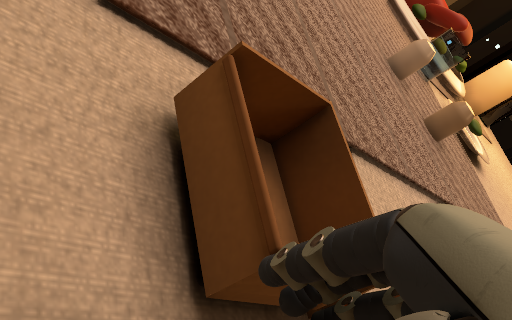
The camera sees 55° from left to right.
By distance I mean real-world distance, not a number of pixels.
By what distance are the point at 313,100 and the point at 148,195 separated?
0.13m

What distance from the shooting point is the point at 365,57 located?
759mm

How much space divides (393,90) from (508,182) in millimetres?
849

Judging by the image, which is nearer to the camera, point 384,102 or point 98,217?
point 98,217

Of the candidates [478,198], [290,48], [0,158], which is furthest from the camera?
[478,198]

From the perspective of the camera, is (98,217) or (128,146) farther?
(128,146)

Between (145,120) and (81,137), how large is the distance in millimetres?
49

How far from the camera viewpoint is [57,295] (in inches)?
7.14

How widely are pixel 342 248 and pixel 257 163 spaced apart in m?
0.09

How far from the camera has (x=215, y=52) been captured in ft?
1.20

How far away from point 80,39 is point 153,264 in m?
0.13

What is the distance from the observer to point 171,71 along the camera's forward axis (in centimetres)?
32.1

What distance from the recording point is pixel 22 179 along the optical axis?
19.5 cm

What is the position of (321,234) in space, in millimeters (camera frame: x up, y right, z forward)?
(-23, 20, 152)

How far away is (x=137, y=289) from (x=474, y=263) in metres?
0.16

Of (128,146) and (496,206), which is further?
(496,206)

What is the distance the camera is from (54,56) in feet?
0.80

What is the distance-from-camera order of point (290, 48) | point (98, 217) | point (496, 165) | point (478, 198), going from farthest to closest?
1. point (496, 165)
2. point (478, 198)
3. point (290, 48)
4. point (98, 217)

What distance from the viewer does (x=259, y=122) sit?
0.32m

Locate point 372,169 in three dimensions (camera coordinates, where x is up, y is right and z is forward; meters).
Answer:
(-0.010, 0.128, 0.537)

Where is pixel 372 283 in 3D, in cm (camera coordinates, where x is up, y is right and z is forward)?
(-4.2, 3.9, 16.5)

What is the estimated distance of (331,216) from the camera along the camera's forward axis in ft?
0.97

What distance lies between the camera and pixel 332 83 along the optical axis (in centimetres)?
55.6
